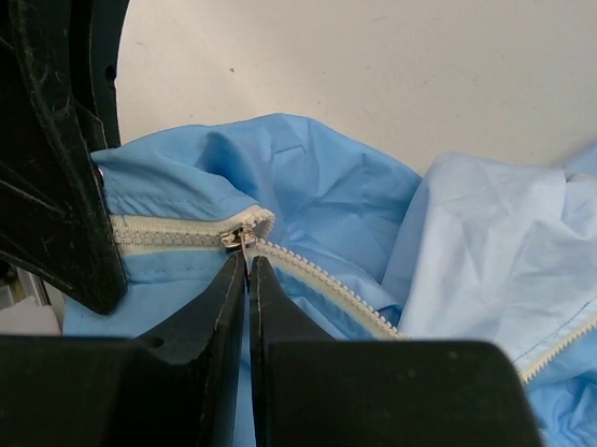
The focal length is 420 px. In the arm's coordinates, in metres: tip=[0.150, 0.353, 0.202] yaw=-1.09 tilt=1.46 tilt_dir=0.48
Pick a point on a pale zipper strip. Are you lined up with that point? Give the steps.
Pale zipper strip: pixel (166, 230)
Going straight down, the gripper lands at: (255, 381)
Gap right in the image ≈ -0.030 m
Gap up in the image ≈ 0.010 m
Image right, in the arm's axes = (cos(yaw), sin(yaw)) = (cos(-1.09), sin(-1.09)) = (0.462, -0.887)
Image up, in the arm's axes = (-sin(yaw), cos(yaw)) = (0.887, 0.462)
Move = gap right · image right + gap up · image up = -0.030 · (0.462, -0.887) + 0.010 · (0.887, 0.462) = (-0.005, 0.031) m
Target = tip + move = (0.150, 0.353) + (-0.005, 0.031) = (0.145, 0.384) m
Length of the move = √((-0.005)² + 0.031²) = 0.031 m
Lined up (within 0.02 m)? 0.031 ≥ 0.02, so no
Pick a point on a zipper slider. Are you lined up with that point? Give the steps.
Zipper slider: pixel (238, 238)
Going straight down, the gripper lands at: (255, 381)
Gap right in the image ≈ -0.004 m
Gap up in the image ≈ 0.011 m
Image right, in the arm's axes = (cos(yaw), sin(yaw)) = (cos(-1.09), sin(-1.09)) = (0.462, -0.887)
Image up, in the arm's axes = (-sin(yaw), cos(yaw)) = (0.887, 0.462)
Move = gap right · image right + gap up · image up = -0.004 · (0.462, -0.887) + 0.011 · (0.887, 0.462) = (0.008, 0.009) m
Target = tip + move = (0.150, 0.353) + (0.008, 0.009) = (0.158, 0.362) m
Length of the move = √(0.008² + 0.009²) = 0.012 m
Lined up (within 0.02 m)? 0.012 < 0.02, so yes
